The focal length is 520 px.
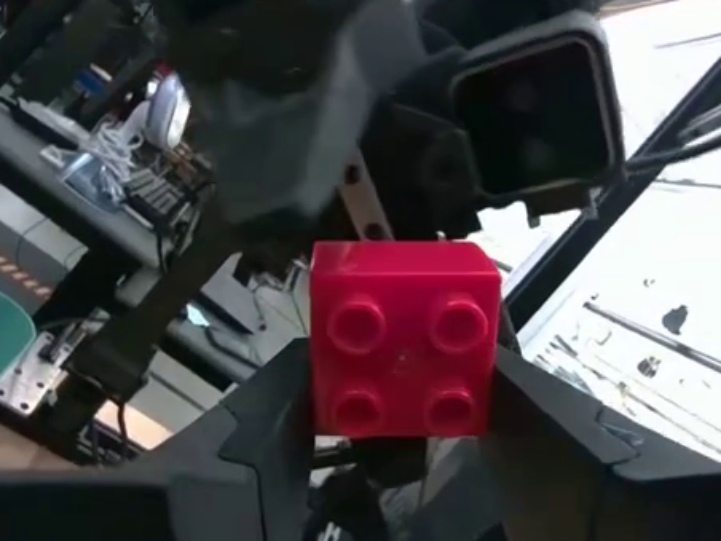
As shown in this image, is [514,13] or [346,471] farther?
[346,471]

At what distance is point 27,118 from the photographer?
3.363ft

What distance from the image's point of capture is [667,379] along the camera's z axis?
13.848 ft

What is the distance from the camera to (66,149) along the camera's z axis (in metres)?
1.021

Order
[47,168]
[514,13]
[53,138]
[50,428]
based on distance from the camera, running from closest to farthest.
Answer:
[514,13] < [50,428] < [47,168] < [53,138]

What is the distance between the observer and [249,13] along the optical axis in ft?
0.390

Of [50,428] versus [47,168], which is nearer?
[50,428]

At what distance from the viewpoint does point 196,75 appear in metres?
0.124

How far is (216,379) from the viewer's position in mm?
1048

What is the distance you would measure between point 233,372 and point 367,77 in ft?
3.317

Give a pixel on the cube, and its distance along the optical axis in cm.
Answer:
[404,337], 9.0 cm

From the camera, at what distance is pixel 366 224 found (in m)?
0.157

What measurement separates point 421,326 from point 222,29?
85 mm

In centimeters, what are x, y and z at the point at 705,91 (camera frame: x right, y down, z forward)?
(45.6, -23.6, 68.6)

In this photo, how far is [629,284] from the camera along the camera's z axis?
4409mm

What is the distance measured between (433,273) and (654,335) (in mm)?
4846

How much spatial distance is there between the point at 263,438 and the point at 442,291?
0.131 ft

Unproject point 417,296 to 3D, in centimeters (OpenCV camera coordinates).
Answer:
(1.0, 0.4, 8.9)
